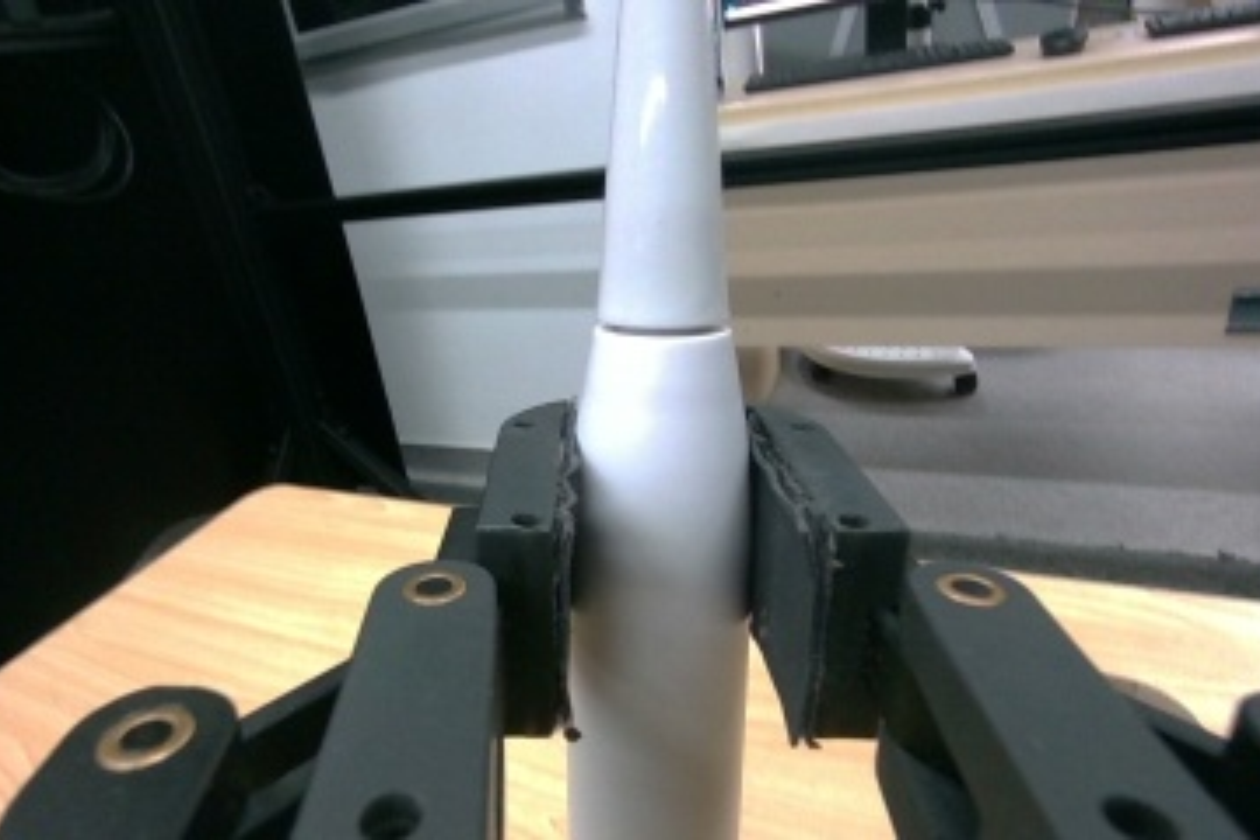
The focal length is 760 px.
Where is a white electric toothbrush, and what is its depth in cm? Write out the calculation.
Location: (659, 418)
Edges: (579, 420), (743, 420)
Span in the image = 743 - 579 = 164 px
Actual span ≈ 2.0 cm
Depth = focal length × actual span / span in the image = 760 × 2.0 / 164 = 9.3 cm
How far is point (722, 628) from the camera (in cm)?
9.6
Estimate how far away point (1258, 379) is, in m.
1.568
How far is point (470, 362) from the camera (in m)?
1.640
